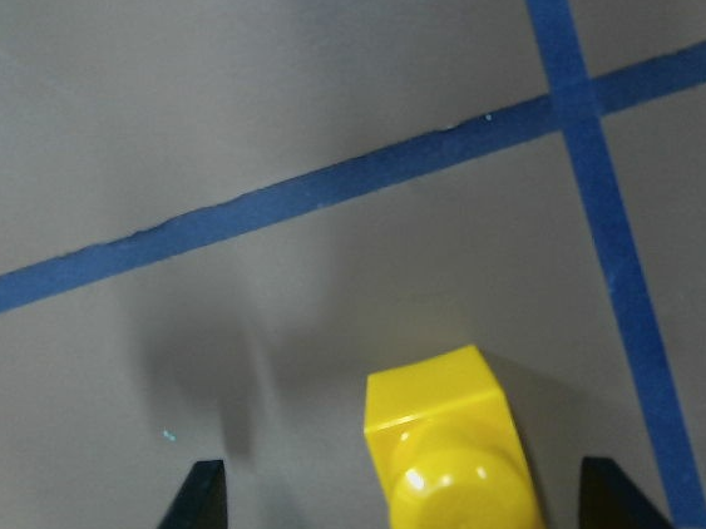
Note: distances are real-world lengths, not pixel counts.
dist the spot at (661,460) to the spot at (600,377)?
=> ~3 cm.
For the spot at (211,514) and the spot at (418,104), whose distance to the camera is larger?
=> The spot at (418,104).
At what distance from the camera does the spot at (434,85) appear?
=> ~15 cm.
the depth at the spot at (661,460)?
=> ~16 cm.
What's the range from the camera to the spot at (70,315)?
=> ~17 cm.
